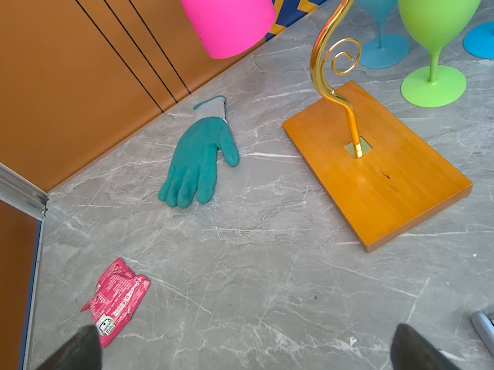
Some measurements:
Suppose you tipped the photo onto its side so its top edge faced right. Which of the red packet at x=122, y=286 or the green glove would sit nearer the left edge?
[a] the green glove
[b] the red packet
[b] the red packet
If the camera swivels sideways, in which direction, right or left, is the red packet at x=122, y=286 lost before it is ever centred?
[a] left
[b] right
[b] right
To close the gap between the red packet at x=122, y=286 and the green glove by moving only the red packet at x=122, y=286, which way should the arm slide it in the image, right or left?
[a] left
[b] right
[b] right
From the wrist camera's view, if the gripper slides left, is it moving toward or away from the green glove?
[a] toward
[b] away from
[a] toward
